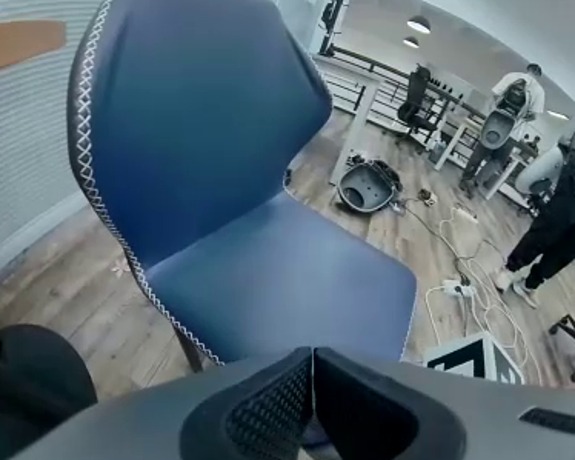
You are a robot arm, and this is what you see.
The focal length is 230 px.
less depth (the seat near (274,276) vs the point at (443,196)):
The seat near (274,276).
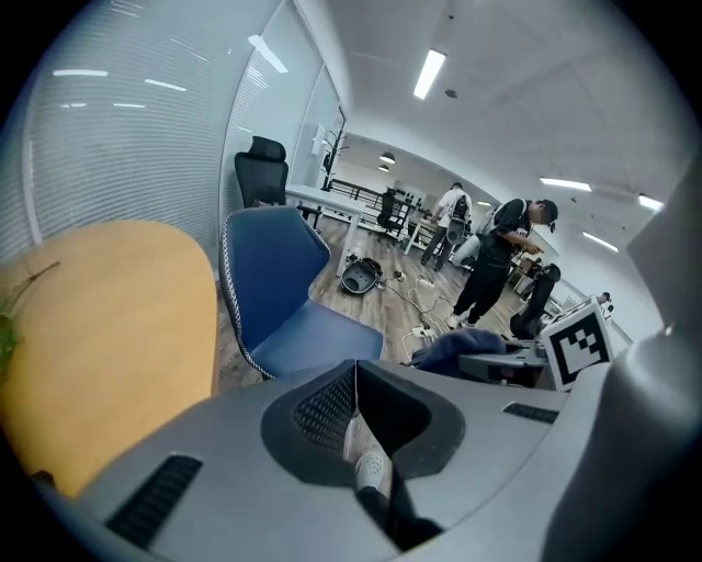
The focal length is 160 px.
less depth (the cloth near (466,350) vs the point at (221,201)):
The cloth near (466,350).
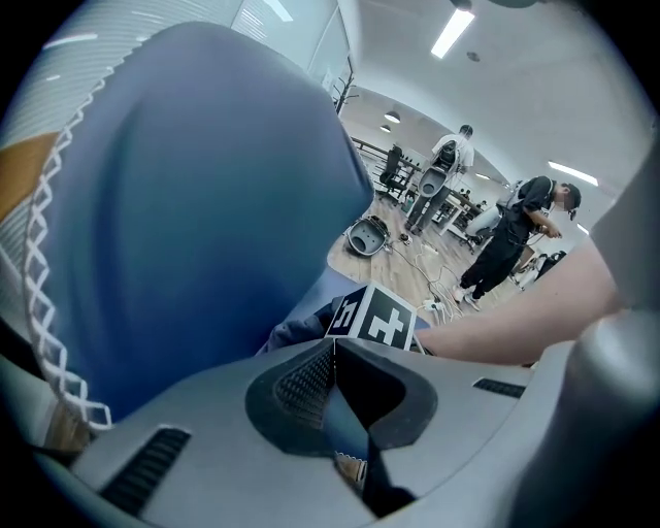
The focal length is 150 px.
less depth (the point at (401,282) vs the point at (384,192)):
The point at (401,282).
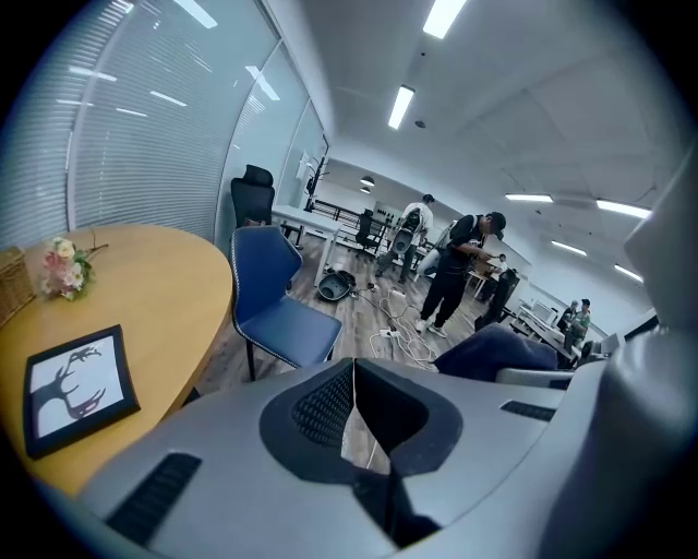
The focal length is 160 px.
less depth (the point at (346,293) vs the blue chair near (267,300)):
The blue chair near (267,300).
